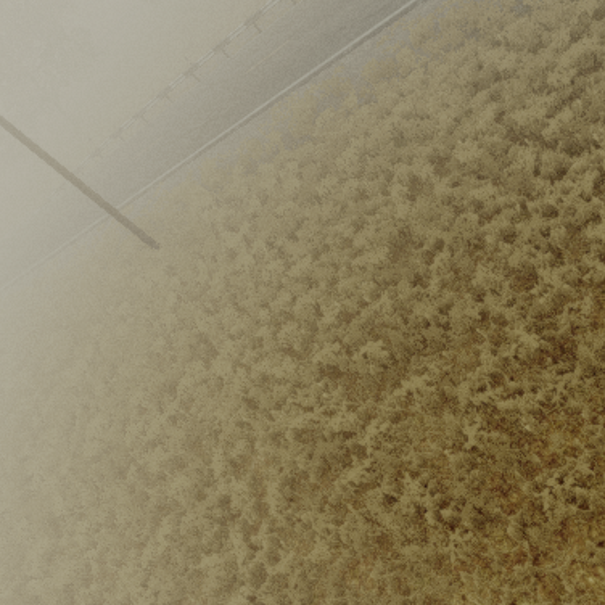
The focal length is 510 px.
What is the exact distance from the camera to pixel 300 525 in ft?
28.3

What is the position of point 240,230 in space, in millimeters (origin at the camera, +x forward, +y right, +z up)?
(14826, -1862, 2051)

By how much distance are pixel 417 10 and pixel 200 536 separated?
16.0 metres

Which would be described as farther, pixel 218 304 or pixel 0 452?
pixel 0 452

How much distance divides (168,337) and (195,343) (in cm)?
195

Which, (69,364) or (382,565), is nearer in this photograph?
(382,565)

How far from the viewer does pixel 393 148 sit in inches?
501

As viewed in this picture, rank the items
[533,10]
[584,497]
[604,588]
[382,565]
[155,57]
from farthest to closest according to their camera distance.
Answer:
[155,57] > [533,10] > [382,565] > [584,497] > [604,588]

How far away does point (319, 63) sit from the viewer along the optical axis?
724 inches

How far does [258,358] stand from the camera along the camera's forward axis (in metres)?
11.9

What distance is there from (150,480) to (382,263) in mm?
7282

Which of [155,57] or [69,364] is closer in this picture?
[69,364]

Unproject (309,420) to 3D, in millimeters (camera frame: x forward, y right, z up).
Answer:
(10026, 90, -2314)

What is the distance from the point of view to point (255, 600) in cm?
847

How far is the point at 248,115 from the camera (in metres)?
19.7

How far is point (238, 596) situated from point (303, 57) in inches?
703

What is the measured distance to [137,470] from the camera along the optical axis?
12.0 metres

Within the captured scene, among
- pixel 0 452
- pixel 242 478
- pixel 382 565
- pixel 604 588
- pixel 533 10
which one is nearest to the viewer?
pixel 604 588

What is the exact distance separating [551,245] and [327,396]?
4583 mm

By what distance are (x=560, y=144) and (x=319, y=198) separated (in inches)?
232

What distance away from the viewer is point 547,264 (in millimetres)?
8673

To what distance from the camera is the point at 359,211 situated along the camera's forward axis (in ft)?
39.1

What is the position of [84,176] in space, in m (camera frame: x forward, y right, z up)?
(30.05, -13.26, 7.60)
